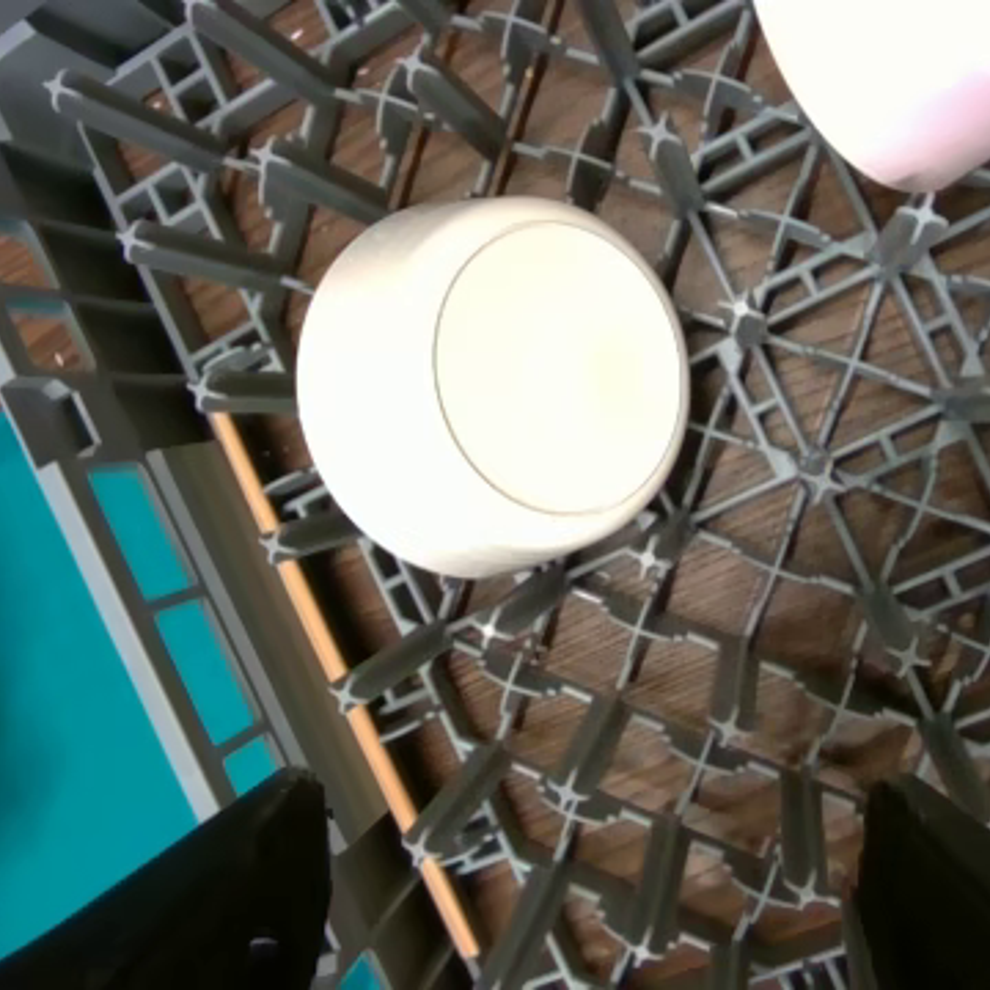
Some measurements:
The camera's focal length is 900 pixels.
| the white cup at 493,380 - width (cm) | 11.2 |
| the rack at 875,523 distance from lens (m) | 0.319 |
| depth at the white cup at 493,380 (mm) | 233 |
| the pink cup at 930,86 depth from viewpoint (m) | 0.213 |
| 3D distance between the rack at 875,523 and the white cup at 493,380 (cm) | 15.9 |
